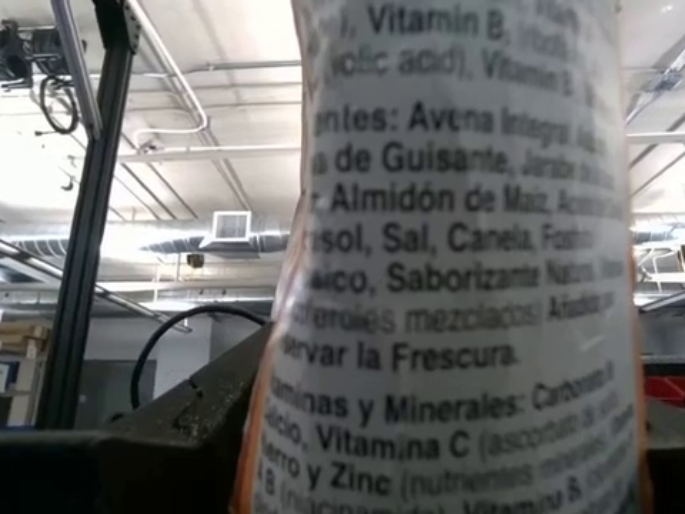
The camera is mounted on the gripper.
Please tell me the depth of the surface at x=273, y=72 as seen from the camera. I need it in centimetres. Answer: 258.3cm.
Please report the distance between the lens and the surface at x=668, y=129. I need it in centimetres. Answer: 291.5cm.
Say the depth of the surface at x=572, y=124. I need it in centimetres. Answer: 5.6cm.
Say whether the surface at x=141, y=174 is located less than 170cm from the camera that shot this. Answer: No.
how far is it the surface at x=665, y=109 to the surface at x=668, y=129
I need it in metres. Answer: 0.229m.
